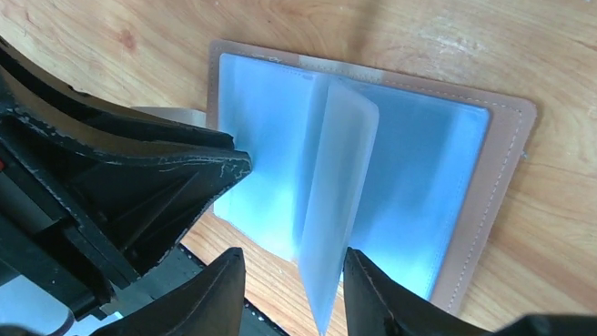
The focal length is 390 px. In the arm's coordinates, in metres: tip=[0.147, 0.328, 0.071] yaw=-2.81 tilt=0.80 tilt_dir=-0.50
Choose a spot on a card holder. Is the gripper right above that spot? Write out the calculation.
Card holder: at (383, 149)
Going straight down, the gripper lands at: (323, 231)
Gap right in the image: about 0.019 m
Gap up in the image: about 0.036 m
Image right, in the arm's axes = (cos(yaw), sin(yaw)) = (cos(-2.81), sin(-2.81)) = (-0.946, -0.326)
Image up, in the arm's axes = (-sin(yaw), cos(yaw)) = (0.326, -0.946)
Move = gap right * image right + gap up * image up = 0.019 * (-0.946, -0.326) + 0.036 * (0.326, -0.946) = (-0.006, -0.040) m
New position = tip + move = (0.147, 0.328) + (-0.006, -0.040) = (0.141, 0.288) m
Length of the move = sqrt((-0.006)^2 + (-0.040)^2) = 0.040 m
Lined up (within 0.02 m)? 0.040 >= 0.02, so no
